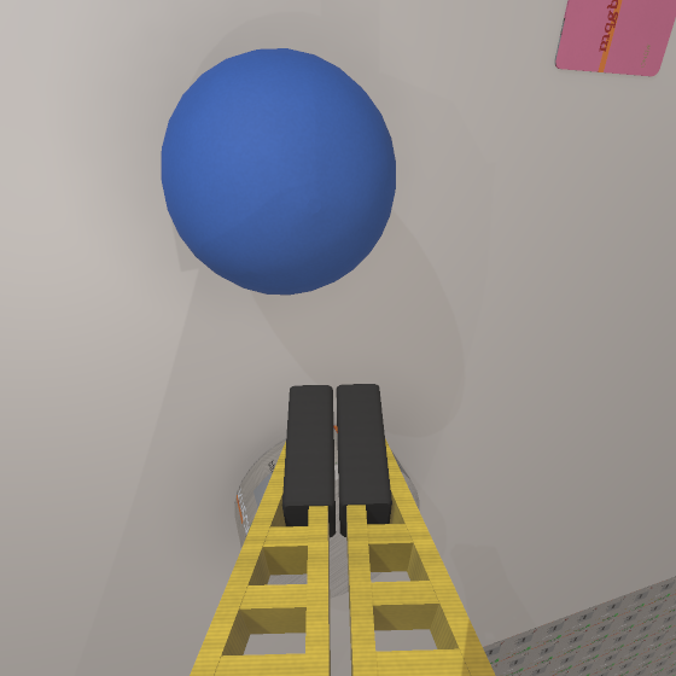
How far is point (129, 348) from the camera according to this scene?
0.611 ft

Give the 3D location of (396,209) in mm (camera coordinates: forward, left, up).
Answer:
(196, -23, 51)

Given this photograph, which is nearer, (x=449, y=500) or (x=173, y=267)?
(x=173, y=267)

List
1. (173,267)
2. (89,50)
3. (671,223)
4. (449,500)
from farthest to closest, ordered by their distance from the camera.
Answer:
(449,500)
(671,223)
(173,267)
(89,50)

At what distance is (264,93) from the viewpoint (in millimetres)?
112

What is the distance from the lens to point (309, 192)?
0.114 metres

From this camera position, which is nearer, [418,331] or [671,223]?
[418,331]

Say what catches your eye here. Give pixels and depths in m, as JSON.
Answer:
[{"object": "ball", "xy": [278, 172], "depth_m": 0.111}]

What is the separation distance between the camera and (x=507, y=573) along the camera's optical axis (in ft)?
1.159

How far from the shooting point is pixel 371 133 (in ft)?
0.399

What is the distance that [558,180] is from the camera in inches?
8.48

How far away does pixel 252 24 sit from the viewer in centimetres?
15.2

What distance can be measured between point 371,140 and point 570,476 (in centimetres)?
28.5

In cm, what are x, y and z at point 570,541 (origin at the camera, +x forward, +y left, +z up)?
(36.2, -17.1, -15.0)

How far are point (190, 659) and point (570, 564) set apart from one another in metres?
0.281

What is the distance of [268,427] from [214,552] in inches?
3.07

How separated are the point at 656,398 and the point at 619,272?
0.113 metres

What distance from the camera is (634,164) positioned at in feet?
0.739
